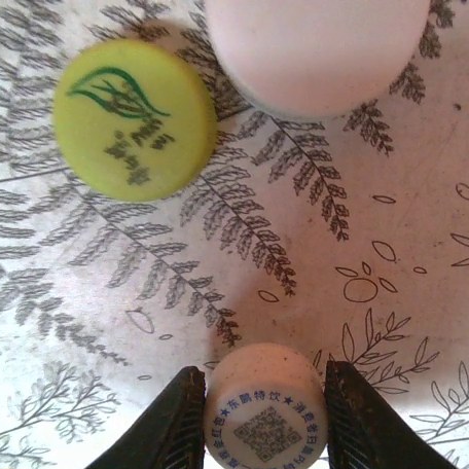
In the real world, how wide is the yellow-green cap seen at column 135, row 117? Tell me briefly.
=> Maybe 3.0cm.
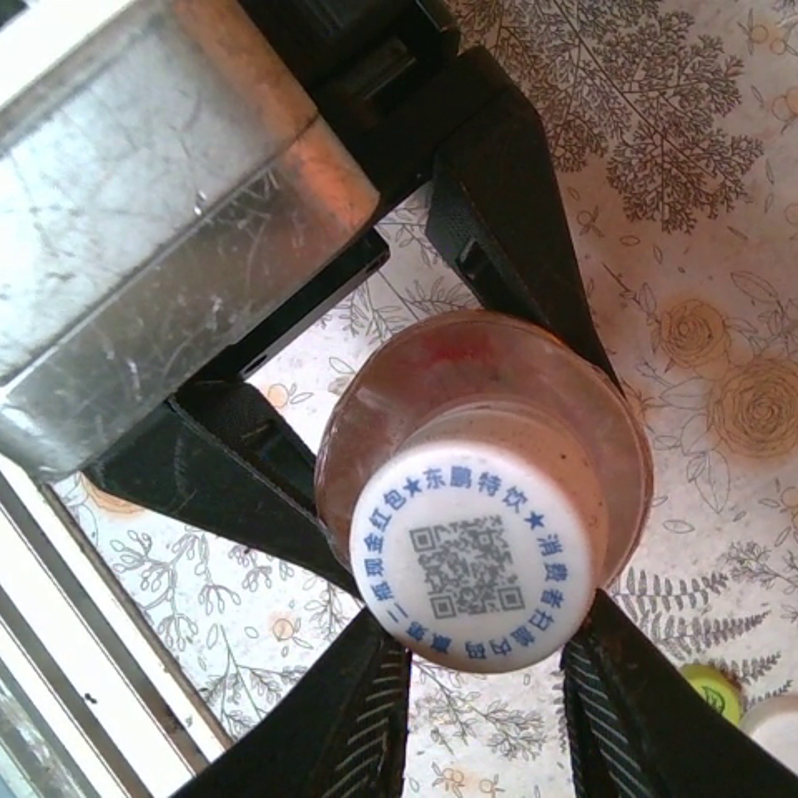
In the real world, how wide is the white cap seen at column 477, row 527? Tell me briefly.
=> Maybe 3.3cm.
